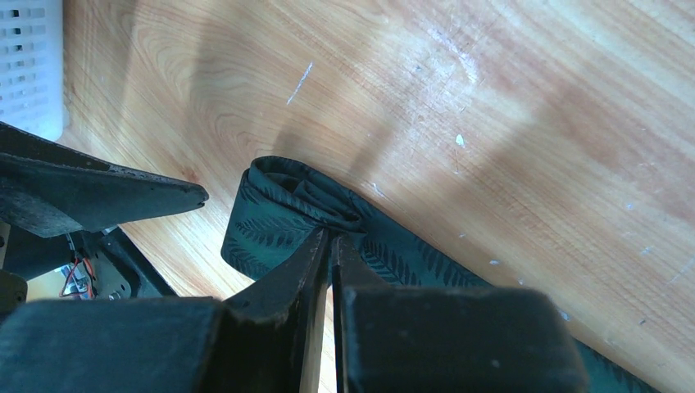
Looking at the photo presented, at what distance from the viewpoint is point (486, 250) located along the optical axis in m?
0.13

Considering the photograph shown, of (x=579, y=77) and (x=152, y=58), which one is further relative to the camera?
(x=152, y=58)

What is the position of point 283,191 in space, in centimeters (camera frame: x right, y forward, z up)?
(-2.5, 14.7, 0.1)

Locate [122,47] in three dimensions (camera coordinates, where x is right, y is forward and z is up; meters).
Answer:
(-0.132, 0.207, 0.087)

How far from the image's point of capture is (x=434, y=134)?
0.13m

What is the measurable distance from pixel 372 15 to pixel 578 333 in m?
0.13

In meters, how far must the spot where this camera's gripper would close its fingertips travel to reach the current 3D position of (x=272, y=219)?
0.03

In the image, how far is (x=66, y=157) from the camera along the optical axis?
0.13 meters

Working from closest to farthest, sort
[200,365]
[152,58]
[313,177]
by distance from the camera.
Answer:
[200,365], [313,177], [152,58]

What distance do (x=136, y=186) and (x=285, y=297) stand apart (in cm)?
10.4

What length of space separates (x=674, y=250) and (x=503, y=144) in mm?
56

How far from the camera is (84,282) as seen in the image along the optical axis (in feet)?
1.14

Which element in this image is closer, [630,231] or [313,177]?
[630,231]

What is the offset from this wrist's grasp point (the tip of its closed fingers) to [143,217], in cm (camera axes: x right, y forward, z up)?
(-9.0, 1.8, 0.7)

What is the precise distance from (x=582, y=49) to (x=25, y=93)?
0.988ft

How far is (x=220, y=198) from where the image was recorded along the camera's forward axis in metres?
0.21

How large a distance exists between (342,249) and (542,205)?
2.66 inches

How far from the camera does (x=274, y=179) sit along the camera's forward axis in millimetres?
154

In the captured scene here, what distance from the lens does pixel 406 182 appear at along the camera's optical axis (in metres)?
0.14

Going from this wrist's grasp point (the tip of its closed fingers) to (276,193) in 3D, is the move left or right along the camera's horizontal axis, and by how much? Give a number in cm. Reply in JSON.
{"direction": "left", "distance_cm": 2.2}

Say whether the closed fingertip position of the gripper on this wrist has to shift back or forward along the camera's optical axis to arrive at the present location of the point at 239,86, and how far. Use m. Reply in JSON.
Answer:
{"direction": "forward", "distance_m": 0.019}

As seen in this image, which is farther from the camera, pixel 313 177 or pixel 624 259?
pixel 313 177

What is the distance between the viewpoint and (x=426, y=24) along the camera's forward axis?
116mm

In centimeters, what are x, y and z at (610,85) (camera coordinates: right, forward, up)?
(7.3, 9.6, 3.0)

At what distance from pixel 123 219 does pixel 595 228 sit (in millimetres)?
190

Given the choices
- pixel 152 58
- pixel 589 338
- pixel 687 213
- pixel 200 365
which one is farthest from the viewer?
pixel 152 58

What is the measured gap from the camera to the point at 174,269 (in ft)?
0.87
